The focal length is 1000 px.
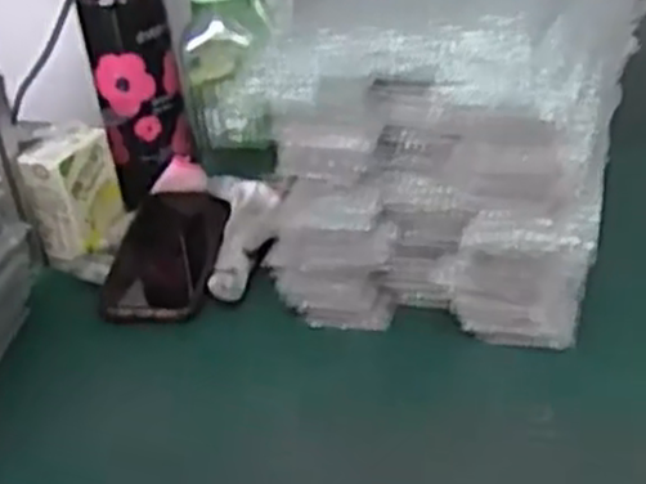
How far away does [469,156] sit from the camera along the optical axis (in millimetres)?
658

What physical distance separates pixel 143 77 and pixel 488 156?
35.2 cm

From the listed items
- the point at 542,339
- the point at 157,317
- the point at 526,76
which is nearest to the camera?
the point at 526,76

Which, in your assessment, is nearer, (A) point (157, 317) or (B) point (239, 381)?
(B) point (239, 381)

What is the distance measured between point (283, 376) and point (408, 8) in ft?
1.227

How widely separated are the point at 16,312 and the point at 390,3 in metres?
0.414

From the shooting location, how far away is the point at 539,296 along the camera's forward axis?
677mm

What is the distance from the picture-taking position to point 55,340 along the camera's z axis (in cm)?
76.0

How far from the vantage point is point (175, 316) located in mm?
785

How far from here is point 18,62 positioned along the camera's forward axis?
111.1cm

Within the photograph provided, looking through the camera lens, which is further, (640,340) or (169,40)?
(169,40)

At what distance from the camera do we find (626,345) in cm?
70.4

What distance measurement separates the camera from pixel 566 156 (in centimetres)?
61.9

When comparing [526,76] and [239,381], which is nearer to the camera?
[526,76]

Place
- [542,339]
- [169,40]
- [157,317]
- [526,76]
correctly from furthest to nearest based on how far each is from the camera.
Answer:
1. [169,40]
2. [157,317]
3. [542,339]
4. [526,76]

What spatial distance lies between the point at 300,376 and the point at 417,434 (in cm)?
10.8

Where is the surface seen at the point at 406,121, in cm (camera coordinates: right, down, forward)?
(5.7, -8.2, 69.4)

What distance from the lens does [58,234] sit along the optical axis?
843 mm

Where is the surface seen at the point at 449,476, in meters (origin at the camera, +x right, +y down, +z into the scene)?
(0.077, 0.143, 0.597)

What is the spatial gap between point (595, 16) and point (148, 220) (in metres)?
0.474

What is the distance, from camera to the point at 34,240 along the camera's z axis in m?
0.867

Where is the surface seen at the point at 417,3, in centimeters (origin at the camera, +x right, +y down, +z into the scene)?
(8.4, -21.1, 90.0)

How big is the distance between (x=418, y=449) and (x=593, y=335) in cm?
17.8
